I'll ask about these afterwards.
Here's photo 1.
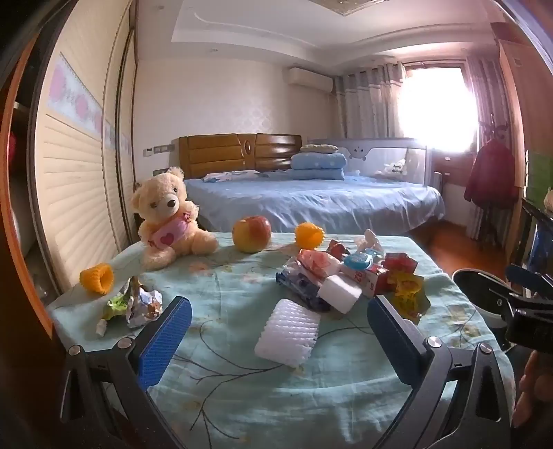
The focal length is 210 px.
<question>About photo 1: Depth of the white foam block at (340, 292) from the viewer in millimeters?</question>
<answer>245 mm</answer>
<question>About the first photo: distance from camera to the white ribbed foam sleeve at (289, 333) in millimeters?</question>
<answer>196 mm</answer>
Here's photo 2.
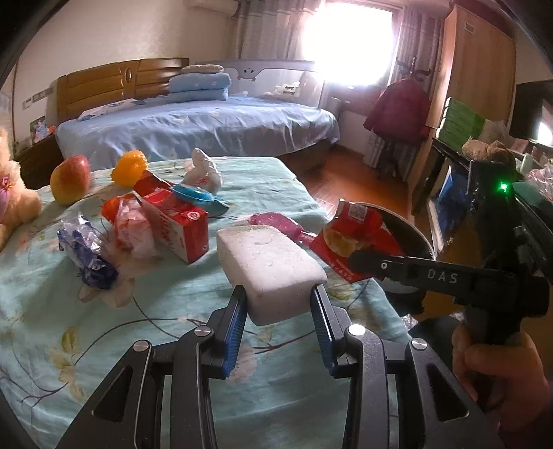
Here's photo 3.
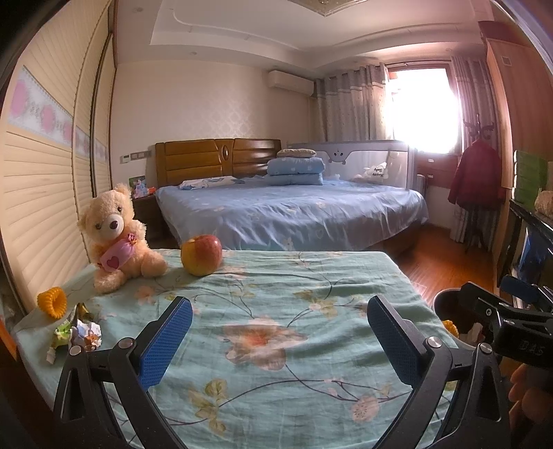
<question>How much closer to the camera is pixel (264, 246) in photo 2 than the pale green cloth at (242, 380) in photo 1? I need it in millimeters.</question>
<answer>43 mm</answer>
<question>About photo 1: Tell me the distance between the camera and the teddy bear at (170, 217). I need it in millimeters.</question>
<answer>402 mm</answer>
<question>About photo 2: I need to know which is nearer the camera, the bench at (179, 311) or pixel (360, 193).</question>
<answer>the bench at (179, 311)</answer>
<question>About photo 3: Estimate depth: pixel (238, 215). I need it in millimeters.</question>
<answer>646 mm</answer>
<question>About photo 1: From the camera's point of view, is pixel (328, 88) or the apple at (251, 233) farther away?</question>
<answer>pixel (328, 88)</answer>
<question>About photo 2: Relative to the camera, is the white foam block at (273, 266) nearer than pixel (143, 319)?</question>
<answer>yes</answer>
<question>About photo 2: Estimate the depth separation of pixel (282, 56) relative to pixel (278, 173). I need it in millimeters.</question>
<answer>1551 mm</answer>
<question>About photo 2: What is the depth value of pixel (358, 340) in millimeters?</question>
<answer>68 mm</answer>
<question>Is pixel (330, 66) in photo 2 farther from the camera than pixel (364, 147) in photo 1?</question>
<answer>no</answer>
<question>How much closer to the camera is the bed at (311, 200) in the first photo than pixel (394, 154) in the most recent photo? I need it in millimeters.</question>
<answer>895 mm</answer>
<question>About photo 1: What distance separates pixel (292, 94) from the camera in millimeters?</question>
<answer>2629 mm</answer>
